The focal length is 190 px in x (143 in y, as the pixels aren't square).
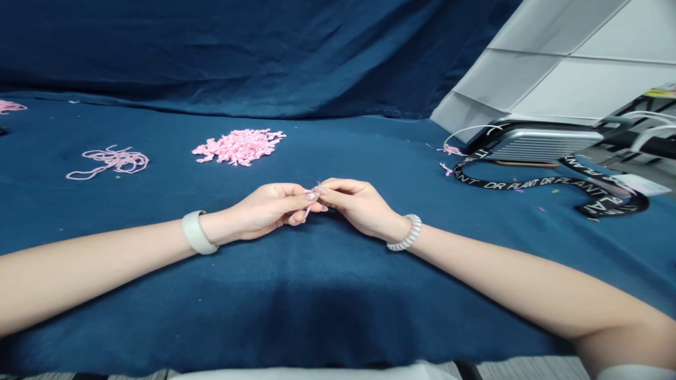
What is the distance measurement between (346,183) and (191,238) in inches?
7.31

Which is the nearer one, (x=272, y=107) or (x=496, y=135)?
(x=496, y=135)

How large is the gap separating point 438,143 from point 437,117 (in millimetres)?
202

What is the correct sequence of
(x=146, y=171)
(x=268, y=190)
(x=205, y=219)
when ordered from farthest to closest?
(x=146, y=171) > (x=268, y=190) > (x=205, y=219)

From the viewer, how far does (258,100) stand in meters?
0.51

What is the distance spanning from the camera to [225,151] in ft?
1.13

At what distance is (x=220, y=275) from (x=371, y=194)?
209mm

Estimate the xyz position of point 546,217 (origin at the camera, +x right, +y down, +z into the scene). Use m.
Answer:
(0.350, 0.060, 0.388)

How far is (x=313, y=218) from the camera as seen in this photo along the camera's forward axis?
10.88 inches

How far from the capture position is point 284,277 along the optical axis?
0.690 ft

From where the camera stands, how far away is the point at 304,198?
0.726ft

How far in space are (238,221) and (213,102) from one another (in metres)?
0.56

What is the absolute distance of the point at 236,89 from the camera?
48.2 cm

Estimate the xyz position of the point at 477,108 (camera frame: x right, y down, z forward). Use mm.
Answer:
(355, -283, 533)

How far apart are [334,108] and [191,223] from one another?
0.56m

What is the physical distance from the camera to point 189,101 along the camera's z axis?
486 millimetres

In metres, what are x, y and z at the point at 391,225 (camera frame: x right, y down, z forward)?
(0.058, 0.053, 0.233)

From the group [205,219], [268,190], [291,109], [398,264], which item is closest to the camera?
[205,219]

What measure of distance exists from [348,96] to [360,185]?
45.3 cm

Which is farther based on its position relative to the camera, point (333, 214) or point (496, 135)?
point (496, 135)

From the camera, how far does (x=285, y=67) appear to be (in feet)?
1.48

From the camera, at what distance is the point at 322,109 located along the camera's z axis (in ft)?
1.78

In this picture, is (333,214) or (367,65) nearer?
(333,214)
